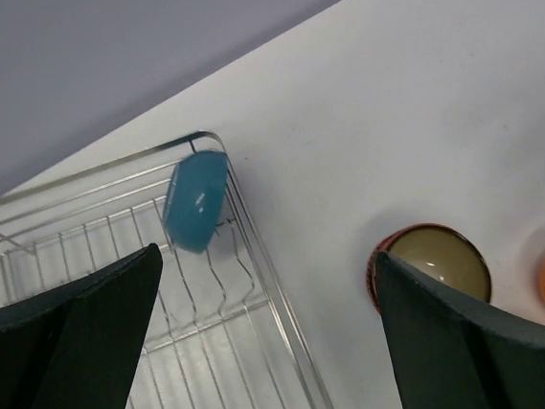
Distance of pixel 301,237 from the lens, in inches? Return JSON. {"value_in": 19.2}
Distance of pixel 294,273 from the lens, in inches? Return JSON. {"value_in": 18.5}
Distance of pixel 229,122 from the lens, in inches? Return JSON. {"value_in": 21.4}
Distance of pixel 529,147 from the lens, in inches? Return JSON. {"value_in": 21.0}
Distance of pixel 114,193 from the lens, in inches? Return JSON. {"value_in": 19.9}
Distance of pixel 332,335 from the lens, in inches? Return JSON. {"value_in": 17.5}
